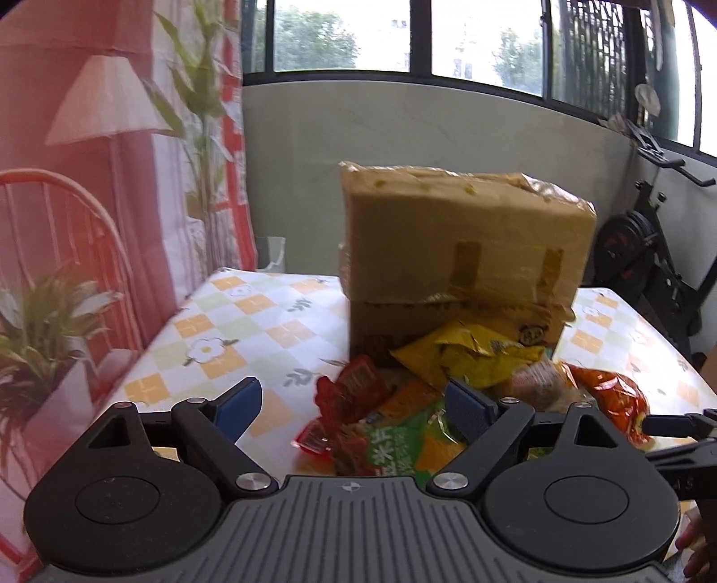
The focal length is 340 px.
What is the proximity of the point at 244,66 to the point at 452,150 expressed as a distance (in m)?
1.122

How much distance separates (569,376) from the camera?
0.316 metres

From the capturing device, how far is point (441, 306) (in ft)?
1.199

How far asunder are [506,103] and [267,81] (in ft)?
3.804

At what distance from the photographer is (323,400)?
0.318m

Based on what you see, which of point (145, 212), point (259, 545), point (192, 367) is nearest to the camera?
point (259, 545)

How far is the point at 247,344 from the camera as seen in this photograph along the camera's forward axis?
45.4 cm

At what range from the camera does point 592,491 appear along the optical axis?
0.047 metres

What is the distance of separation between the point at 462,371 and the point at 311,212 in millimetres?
1371

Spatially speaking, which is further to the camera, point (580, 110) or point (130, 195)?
point (580, 110)

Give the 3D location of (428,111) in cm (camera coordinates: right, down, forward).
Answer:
(35.0, -88.0, 132.5)

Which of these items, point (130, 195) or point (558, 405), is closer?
point (558, 405)

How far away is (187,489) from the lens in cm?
5.4

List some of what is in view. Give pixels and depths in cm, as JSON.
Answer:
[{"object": "red packet", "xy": [350, 399], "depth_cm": 32.8}]

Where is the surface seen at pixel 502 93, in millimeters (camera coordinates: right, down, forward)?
(780, -1088, 1355)

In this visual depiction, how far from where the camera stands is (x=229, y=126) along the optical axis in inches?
27.28

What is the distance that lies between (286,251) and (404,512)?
1.645 m

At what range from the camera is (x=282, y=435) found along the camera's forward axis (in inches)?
12.61
